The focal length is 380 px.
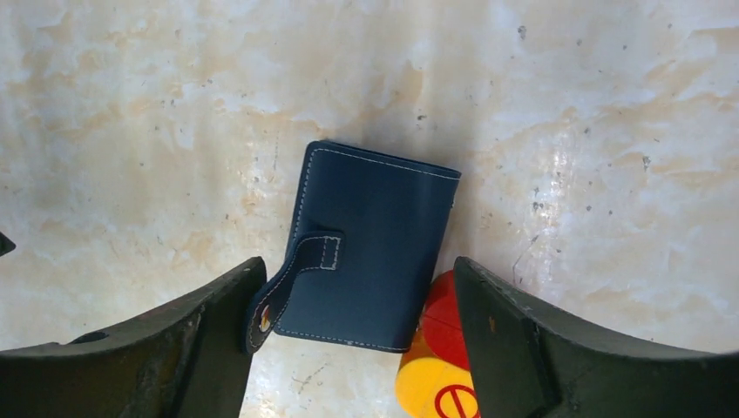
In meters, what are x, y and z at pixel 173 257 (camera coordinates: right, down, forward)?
(-0.128, 0.030, 0.244)

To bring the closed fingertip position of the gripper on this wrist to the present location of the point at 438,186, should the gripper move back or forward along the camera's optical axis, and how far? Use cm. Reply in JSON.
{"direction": "forward", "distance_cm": 3.7}

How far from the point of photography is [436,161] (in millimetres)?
196

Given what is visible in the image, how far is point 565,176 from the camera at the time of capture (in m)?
0.185

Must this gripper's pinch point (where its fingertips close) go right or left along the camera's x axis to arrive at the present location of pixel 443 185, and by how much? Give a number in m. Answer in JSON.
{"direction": "right", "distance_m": 0.040}

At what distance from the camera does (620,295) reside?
192 mm

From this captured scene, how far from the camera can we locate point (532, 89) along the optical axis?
0.588ft

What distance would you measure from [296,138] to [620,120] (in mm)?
161

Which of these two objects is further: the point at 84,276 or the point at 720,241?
the point at 84,276

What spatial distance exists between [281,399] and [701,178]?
26.8cm

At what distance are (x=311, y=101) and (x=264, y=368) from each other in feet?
0.573

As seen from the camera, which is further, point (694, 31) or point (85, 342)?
point (694, 31)

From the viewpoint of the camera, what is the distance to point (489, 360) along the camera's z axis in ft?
0.350

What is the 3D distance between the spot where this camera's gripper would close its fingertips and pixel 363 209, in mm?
47

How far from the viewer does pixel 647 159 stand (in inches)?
6.91

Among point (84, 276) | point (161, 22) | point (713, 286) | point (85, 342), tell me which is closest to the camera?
point (85, 342)

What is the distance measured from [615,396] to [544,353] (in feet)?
0.068

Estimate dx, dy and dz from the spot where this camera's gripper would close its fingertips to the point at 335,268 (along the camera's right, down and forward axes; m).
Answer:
(-0.014, 0.009, 0.048)

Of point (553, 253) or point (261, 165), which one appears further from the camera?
point (261, 165)

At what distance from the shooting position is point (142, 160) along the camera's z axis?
0.764 feet

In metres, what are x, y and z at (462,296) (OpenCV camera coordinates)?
(0.033, 0.031, 0.136)

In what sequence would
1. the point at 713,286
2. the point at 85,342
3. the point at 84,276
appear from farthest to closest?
the point at 84,276 → the point at 713,286 → the point at 85,342

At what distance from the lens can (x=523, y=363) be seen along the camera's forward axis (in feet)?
0.277

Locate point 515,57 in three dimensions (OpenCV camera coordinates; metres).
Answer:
(0.069, -0.073, 0.178)

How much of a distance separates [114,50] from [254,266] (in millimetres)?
182

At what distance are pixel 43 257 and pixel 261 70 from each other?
217 millimetres

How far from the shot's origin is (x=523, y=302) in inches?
3.83
